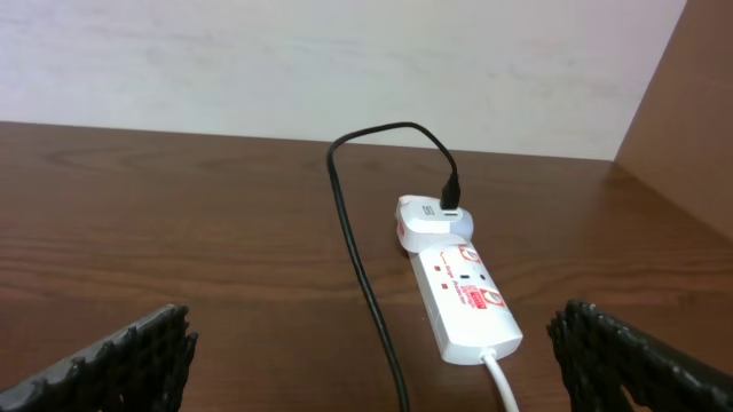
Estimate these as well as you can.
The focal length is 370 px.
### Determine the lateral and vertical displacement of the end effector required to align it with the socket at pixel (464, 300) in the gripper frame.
82 mm right / 127 mm down

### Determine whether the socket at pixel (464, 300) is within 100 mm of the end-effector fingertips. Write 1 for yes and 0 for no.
0

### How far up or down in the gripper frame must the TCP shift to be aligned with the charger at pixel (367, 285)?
141 mm down

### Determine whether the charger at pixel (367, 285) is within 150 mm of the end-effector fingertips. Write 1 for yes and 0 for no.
0

